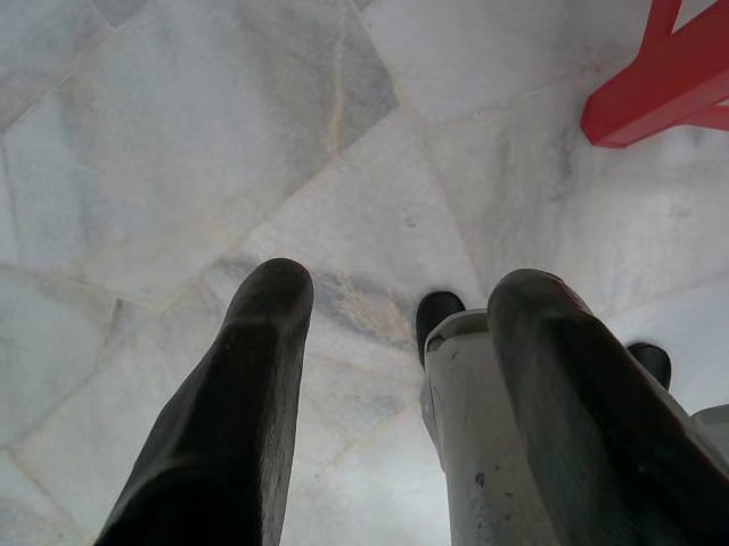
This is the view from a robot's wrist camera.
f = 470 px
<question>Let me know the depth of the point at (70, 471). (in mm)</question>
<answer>roughly 658mm</answer>
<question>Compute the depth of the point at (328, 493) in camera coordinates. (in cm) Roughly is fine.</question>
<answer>roughly 64cm</answer>
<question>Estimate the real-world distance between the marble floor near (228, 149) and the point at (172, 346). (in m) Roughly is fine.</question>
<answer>roughly 0.29m</answer>
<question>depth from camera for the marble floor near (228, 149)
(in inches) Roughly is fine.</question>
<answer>roughly 25in</answer>
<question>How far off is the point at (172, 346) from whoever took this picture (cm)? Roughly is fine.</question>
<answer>roughly 64cm</answer>
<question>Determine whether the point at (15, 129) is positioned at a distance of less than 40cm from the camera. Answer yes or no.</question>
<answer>no</answer>
